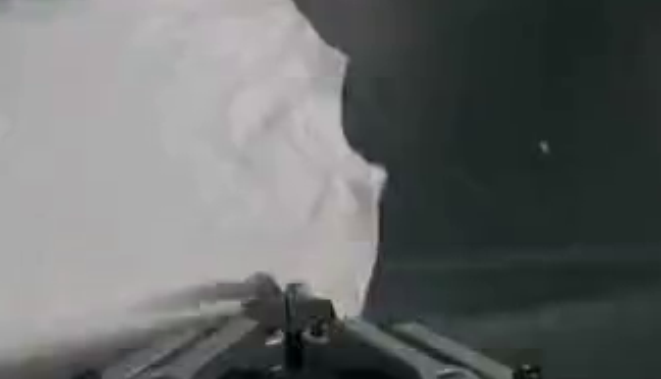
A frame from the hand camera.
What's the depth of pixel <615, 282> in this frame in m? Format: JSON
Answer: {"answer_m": 0.368}
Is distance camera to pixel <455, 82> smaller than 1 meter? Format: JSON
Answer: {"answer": true}
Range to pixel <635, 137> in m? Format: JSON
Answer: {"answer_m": 0.489}
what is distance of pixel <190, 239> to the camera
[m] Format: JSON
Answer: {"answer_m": 0.352}
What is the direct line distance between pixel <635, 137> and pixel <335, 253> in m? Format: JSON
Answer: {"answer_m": 0.260}
